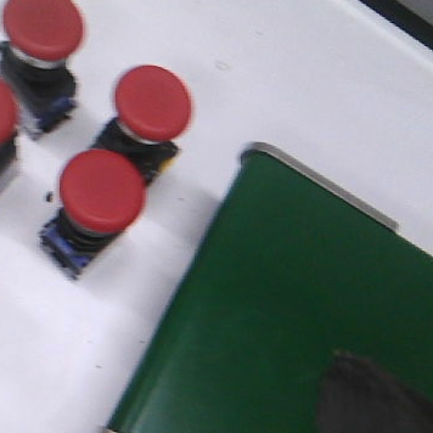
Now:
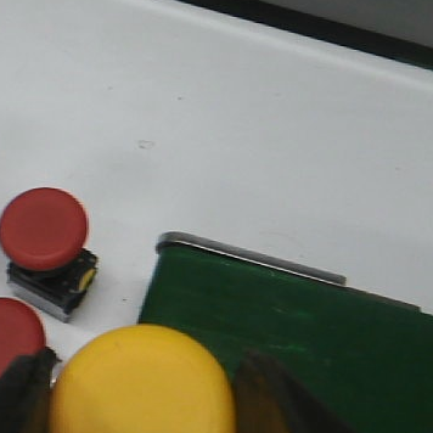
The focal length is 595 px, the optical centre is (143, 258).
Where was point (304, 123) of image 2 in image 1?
[363, 91]
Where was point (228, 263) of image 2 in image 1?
[307, 185]
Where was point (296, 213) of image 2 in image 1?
[339, 167]
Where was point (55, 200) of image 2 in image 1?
[168, 81]
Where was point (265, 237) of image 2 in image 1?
hidden
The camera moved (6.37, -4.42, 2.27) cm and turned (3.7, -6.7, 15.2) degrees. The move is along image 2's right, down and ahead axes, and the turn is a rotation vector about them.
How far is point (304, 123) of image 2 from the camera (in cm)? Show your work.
Match in image 1: (363, 91)
Lens distortion: small
With the camera's turn undone = (363, 91) rotated by (-3.7, 6.7, -15.2) degrees = (391, 62)
Disparity in x = 391 − 304 = 87 px
Pixels from centre = 391 − 143 = 248 px
Depth = (focal length × move right − pixels from centre × move ahead) / disparity = (595 × 6.37 − 248 × 2.27) / 87 = (3790.15 − 562.96) / 87 = 3227.19 / 87 = 37.1 cm
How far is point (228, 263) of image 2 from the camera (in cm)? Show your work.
Match in image 1: (307, 185)
Lens distortion: small
With the camera's turn undone = (307, 185) rotated by (-3.7, 6.7, -15.2) degrees = (361, 170)
Disparity in x = 361 − 228 = 133 px
Pixels from centre = 361 − 143 = 218 px
Depth = (focal length × move right − pixels from centre × move ahead) / disparity = (595 × 6.37 − 218 × 2.27) / 133 = (3790.15 − 494.86) / 133 = 3295.29 / 133 = 24.8 cm
